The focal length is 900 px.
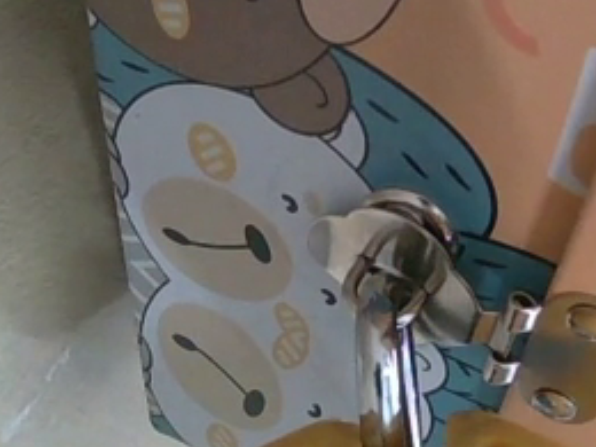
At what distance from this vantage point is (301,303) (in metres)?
0.121

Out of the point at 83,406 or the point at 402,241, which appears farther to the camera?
the point at 83,406

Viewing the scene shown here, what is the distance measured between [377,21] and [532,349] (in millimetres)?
40

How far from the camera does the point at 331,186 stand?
0.104m

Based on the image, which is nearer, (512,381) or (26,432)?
(512,381)

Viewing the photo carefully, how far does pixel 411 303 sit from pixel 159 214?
0.048 metres

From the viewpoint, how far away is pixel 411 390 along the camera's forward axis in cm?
8.8

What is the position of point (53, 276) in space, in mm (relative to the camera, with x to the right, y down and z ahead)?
(-40, 8, 153)

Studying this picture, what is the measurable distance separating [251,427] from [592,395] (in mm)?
68

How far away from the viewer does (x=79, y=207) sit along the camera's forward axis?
14.9 centimetres

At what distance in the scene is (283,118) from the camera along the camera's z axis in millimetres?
102

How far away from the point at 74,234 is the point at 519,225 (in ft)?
0.280

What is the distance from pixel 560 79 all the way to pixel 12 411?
0.396ft

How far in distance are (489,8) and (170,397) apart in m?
0.105

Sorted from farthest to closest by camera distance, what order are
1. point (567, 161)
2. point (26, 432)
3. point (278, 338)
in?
1. point (26, 432)
2. point (278, 338)
3. point (567, 161)

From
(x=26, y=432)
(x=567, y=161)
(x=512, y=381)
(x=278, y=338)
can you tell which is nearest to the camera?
(x=567, y=161)

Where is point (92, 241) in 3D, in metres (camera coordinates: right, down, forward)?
(-0.034, 0.003, 0.158)

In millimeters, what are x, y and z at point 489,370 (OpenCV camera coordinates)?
(22, 17, 103)

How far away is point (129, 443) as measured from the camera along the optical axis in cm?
21.1

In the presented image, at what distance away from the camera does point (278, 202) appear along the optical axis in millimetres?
111

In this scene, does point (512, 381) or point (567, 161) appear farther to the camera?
point (512, 381)

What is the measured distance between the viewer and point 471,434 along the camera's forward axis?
0.285 feet

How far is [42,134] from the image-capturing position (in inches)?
5.22
